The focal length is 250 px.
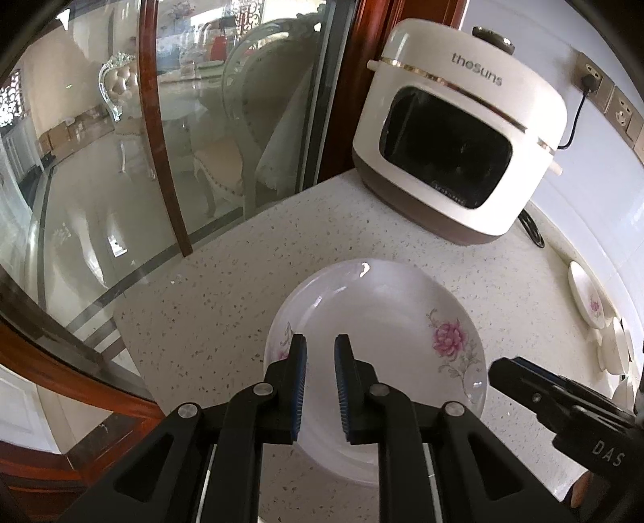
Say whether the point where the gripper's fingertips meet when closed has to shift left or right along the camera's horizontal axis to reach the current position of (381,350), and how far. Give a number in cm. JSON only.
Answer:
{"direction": "right", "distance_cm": 4.7}

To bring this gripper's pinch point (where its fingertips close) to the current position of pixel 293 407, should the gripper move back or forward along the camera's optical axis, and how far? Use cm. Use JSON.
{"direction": "back", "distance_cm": 6.0}

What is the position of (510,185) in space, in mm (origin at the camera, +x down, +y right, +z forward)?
(-80, 174, 165)

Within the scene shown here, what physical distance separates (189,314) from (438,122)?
0.27 m

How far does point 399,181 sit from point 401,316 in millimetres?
136

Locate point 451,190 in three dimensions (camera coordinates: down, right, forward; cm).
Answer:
(-7.7, 12.4, 19.7)

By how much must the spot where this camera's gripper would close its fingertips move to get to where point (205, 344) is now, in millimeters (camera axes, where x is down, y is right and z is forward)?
(18, -84, 36)

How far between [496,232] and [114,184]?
0.61 meters

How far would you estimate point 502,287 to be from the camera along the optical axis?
24.7 centimetres

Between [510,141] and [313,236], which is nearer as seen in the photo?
[510,141]

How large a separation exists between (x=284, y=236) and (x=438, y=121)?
0.598 ft

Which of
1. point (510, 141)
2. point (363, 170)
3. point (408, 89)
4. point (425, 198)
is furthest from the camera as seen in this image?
point (363, 170)

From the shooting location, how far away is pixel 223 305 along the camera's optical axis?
7.39 inches

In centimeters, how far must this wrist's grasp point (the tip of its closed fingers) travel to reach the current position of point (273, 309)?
7.2

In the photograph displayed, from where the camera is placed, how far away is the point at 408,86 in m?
0.17

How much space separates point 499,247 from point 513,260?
0.03 m

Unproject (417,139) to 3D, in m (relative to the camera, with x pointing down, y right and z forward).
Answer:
(-0.123, 0.091, 0.191)

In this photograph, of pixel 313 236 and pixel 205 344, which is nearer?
pixel 205 344

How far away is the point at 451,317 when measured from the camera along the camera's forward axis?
0.18 metres

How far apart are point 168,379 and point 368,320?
0.516 feet

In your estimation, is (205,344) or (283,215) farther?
(283,215)

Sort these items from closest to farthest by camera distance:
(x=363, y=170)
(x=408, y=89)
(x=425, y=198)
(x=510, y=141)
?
(x=510, y=141) → (x=408, y=89) → (x=425, y=198) → (x=363, y=170)

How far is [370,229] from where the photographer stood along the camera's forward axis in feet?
0.86

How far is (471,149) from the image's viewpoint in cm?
16.1

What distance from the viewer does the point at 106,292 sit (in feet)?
1.45

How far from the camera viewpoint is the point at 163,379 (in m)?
0.14

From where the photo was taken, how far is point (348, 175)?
318mm
